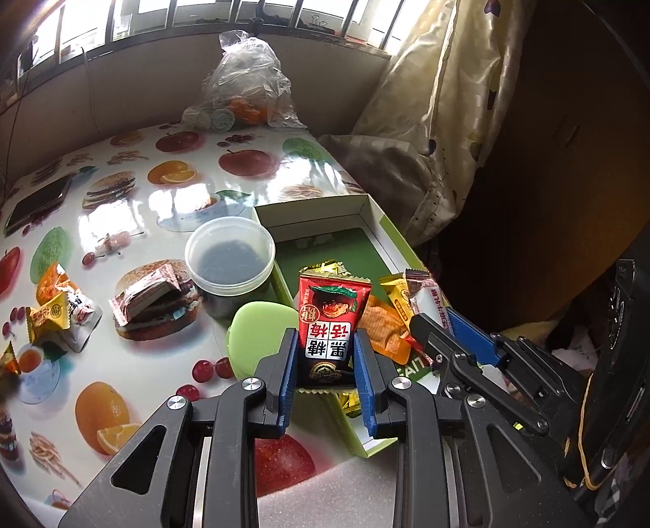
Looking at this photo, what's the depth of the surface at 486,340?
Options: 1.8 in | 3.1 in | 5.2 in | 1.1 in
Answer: 5.2 in
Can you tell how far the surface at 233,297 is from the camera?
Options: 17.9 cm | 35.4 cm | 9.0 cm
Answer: 17.9 cm
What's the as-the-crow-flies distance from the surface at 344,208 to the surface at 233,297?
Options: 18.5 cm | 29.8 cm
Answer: 18.5 cm
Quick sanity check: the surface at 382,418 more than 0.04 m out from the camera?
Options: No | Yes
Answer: Yes
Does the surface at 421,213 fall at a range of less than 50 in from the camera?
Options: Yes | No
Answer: Yes
